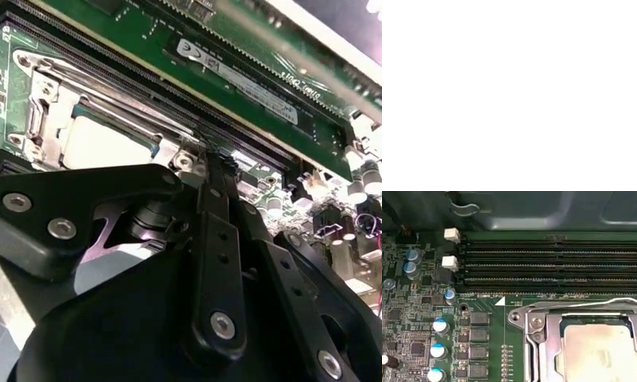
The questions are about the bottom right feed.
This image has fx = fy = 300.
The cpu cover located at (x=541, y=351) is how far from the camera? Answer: It's about 0.171m away.
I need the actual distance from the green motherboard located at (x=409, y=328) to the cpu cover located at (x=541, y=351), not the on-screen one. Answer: About 0.081m apart.
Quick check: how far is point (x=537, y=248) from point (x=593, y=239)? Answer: About 0.040m.
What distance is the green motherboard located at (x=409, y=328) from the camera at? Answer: Looks like 0.181m.
